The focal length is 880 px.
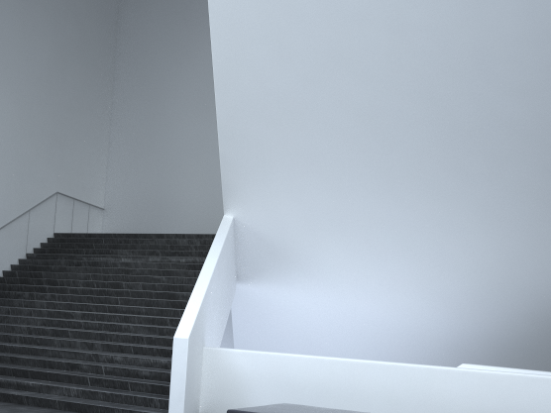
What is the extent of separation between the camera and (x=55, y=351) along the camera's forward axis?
1529 cm

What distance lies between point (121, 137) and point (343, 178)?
41.0 feet

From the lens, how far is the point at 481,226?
14884 millimetres

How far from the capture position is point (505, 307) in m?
16.0

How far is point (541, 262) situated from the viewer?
1476 centimetres

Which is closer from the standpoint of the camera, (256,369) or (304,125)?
(256,369)

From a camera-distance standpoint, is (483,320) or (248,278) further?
(248,278)

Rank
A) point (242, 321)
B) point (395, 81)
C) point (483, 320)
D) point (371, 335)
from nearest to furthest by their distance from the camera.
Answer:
point (395, 81) → point (483, 320) → point (371, 335) → point (242, 321)

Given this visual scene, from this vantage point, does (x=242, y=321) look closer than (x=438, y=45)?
No

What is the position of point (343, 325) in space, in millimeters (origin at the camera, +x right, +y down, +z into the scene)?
(1463, 2581, 19146)

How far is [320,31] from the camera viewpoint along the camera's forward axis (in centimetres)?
1371

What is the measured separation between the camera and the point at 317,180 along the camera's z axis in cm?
1623

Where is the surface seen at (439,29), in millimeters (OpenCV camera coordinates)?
(2290, -2486, 12585)

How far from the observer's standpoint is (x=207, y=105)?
25.4 m

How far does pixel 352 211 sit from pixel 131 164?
11649mm

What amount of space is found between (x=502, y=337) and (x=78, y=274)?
910 cm

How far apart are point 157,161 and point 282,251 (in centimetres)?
872

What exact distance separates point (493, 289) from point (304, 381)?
432cm

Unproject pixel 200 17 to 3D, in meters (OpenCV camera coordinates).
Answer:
(-2.22, -5.58, 25.97)

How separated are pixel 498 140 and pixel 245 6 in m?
4.47

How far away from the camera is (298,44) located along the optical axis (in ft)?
46.3

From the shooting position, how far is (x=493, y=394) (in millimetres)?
12188

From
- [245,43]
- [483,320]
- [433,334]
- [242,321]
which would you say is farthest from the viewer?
[242,321]
